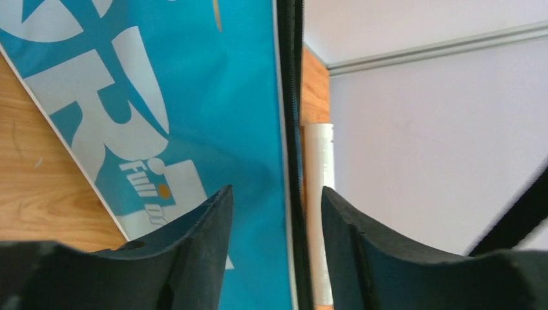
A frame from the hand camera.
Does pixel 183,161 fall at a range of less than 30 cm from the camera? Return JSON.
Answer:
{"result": true}
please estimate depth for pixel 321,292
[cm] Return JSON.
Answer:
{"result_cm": 59.7}
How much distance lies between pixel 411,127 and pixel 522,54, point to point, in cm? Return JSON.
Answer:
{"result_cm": 28.9}
